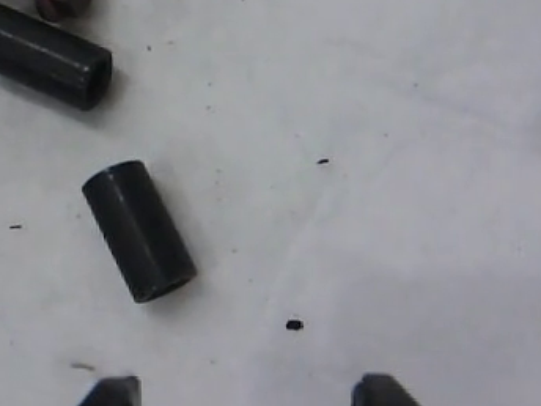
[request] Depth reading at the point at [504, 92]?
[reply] roughly 215 mm
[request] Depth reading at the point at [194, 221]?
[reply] roughly 213 mm
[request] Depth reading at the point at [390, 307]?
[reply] roughly 208 mm
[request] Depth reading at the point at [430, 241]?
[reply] roughly 210 mm
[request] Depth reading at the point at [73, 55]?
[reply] roughly 205 mm
